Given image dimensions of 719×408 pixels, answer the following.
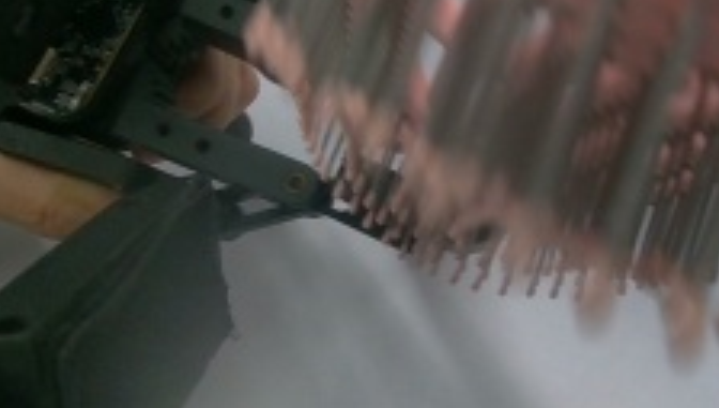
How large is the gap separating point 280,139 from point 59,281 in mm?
235

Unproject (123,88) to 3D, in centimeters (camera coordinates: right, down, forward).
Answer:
(-5.3, -2.7, 16.9)

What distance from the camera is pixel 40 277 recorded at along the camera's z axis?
0.073 metres

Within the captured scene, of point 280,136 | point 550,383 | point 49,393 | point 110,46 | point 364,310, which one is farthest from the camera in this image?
point 280,136

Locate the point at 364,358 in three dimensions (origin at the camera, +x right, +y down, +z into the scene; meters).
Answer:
(0.003, 0.053, 0.247)

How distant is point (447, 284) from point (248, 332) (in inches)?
2.91

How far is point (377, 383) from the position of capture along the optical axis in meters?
0.241

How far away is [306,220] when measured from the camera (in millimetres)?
281

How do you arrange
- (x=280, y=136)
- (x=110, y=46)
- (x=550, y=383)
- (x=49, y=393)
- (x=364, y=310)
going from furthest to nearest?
(x=280, y=136)
(x=364, y=310)
(x=550, y=383)
(x=110, y=46)
(x=49, y=393)

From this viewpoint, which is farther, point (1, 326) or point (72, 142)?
point (72, 142)

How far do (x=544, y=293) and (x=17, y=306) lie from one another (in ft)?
0.647

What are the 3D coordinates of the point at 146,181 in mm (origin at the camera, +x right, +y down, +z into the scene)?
(-47, -5, 166)

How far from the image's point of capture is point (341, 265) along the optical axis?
0.876ft

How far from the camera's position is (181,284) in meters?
0.085

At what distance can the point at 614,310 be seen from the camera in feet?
0.753

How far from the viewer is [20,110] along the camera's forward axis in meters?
0.168

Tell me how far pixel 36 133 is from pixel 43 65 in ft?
0.049

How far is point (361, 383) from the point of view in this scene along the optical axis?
9.56 inches

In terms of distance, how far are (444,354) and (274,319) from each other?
65 mm

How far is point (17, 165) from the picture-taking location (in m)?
0.176

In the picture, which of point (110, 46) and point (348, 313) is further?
point (348, 313)

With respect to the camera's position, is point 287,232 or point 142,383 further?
point 287,232
